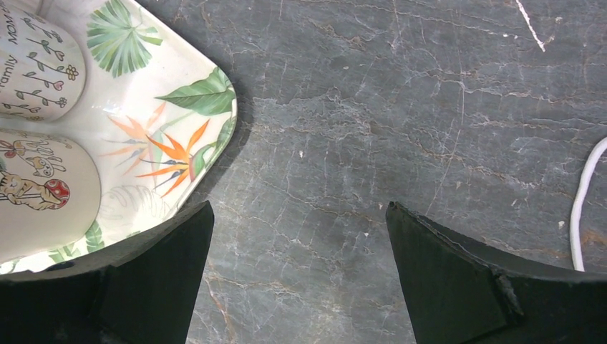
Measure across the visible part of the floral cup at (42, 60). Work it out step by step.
Physical span ≈ 7.8 cm
Edges: (42, 19), (42, 120)
Span in pixels = 120 - 19 = 101 px
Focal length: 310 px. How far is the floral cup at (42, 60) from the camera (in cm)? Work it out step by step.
Depth = focal length × physical span / span in pixels = 310 × 7.8 / 101 = 23.9 cm
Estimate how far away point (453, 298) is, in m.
0.09
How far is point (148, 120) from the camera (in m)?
0.26
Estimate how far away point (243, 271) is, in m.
0.25
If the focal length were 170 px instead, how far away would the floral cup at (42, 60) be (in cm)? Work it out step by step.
Depth = focal length × physical span / span in pixels = 170 × 7.8 / 101 = 13.1 cm
